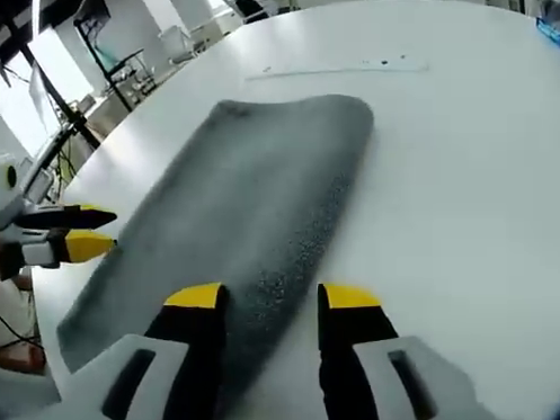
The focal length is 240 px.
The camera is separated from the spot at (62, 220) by eighteen centimetres.
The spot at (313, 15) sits fifty-four centimetres from the camera.
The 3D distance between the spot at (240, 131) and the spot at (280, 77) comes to sixteen centimetres.
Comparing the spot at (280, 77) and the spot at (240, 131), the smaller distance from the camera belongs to the spot at (240, 131).
